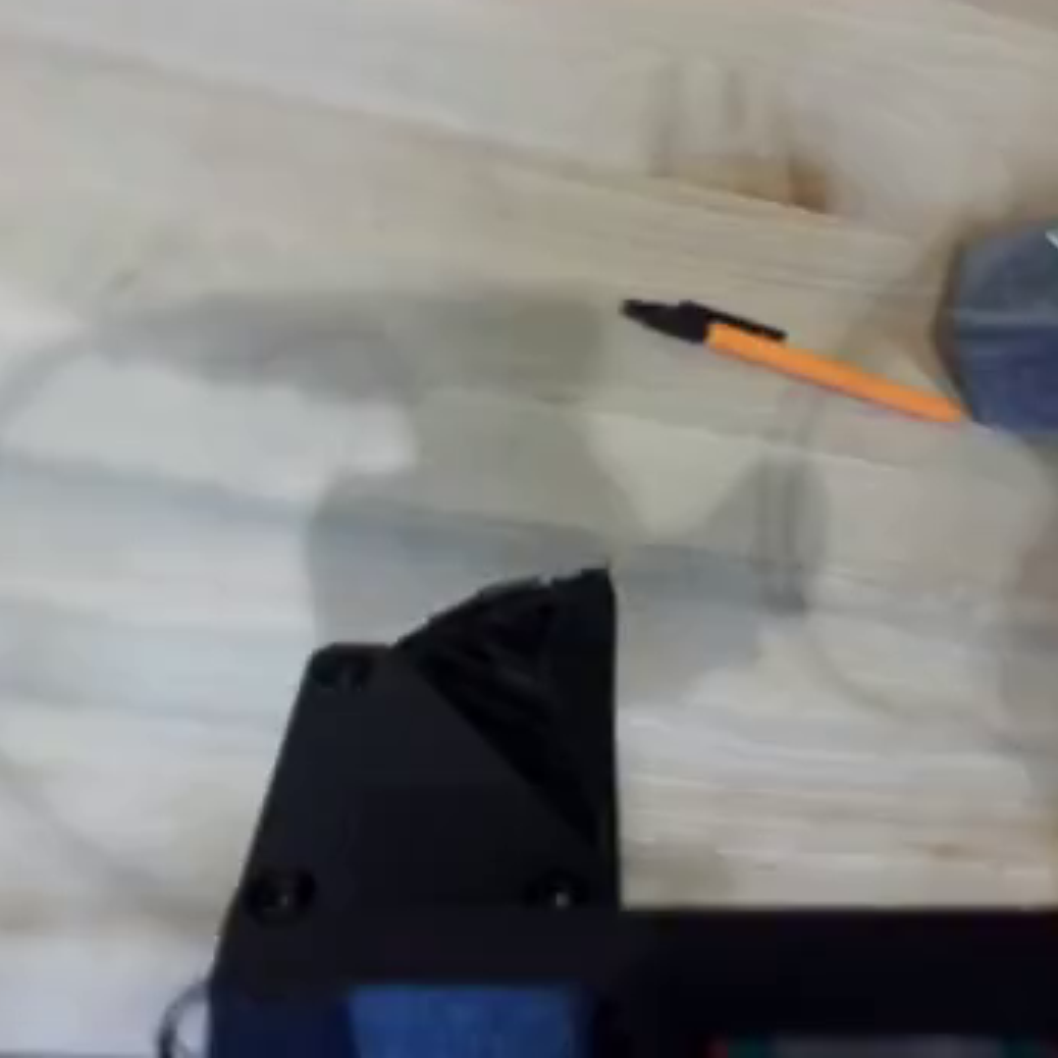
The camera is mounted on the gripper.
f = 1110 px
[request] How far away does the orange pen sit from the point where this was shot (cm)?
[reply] Somewhere near 42 cm.
